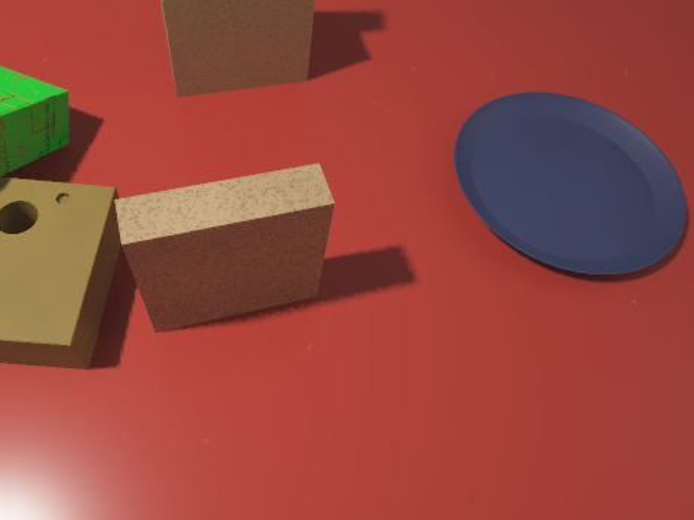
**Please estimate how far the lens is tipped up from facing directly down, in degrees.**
32 deg

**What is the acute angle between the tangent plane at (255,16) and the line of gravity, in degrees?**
0 deg

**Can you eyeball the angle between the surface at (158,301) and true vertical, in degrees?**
0 deg

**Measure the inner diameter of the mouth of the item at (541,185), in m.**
0.15 m

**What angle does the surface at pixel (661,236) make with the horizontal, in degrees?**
32 deg

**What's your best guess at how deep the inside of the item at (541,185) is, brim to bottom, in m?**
0.01 m

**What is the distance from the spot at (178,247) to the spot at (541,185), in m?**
0.26 m

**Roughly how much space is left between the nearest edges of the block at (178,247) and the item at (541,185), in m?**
0.11 m

